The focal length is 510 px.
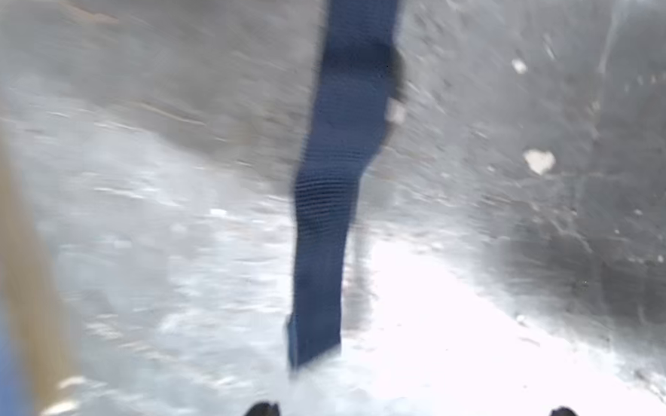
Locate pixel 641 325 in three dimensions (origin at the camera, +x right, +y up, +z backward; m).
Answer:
(0.088, -0.031, -0.136)

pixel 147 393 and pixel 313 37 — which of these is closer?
pixel 313 37

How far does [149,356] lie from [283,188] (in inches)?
3.71

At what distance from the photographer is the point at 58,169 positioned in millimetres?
246

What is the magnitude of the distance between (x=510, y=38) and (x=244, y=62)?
0.322 feet

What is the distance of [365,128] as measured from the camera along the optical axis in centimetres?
17.0

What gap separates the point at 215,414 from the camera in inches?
8.61

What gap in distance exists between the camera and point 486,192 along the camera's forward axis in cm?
15.3

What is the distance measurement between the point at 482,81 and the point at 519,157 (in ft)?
0.082

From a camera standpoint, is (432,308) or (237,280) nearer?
(432,308)

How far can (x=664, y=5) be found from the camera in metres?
0.120

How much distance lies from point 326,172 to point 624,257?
0.322 ft

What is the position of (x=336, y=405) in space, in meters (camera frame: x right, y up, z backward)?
(0.003, -0.064, -0.191)

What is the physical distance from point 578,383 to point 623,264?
3.6cm

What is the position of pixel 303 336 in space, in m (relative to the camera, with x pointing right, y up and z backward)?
(-0.008, -0.041, -0.188)

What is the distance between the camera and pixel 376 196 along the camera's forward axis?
172mm

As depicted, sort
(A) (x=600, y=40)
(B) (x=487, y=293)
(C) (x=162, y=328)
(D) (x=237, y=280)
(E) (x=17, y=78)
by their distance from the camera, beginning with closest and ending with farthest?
(A) (x=600, y=40), (B) (x=487, y=293), (D) (x=237, y=280), (C) (x=162, y=328), (E) (x=17, y=78)

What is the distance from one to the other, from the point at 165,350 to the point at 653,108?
20.0cm

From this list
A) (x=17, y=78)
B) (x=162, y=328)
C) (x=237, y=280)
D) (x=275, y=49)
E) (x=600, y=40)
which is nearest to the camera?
(x=600, y=40)

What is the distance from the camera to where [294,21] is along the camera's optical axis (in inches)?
7.01

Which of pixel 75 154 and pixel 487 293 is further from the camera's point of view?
pixel 75 154

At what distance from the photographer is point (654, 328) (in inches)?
5.30

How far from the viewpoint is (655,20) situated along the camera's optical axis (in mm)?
122
